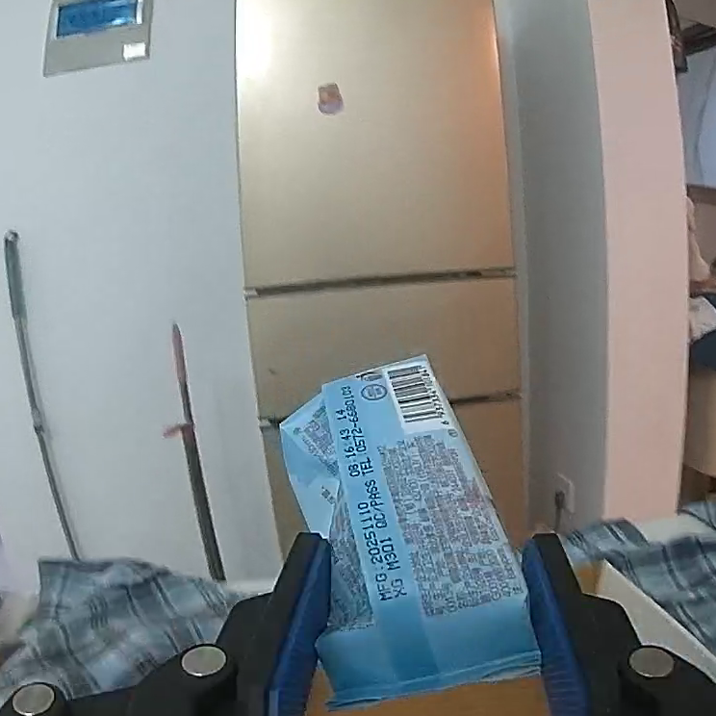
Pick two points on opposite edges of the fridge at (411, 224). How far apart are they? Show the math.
Actual size ≈ 51.1 cm
Endpoints: (242, 234), (510, 219)
Apparent size = √((510 − 242)² + (234 − 219)²) = 268 px
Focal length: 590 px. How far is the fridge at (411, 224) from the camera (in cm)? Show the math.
Distance from the camera = focal length × actual size / apparent size = 590 × 51.1 / 268 = 112.5 cm
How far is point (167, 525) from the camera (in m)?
1.58
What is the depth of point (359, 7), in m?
0.96
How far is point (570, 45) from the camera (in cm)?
125.4
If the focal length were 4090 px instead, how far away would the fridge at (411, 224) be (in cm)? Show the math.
Distance from the camera = focal length × actual size / apparent size = 4090 × 51.1 / 268 = 779.8 cm
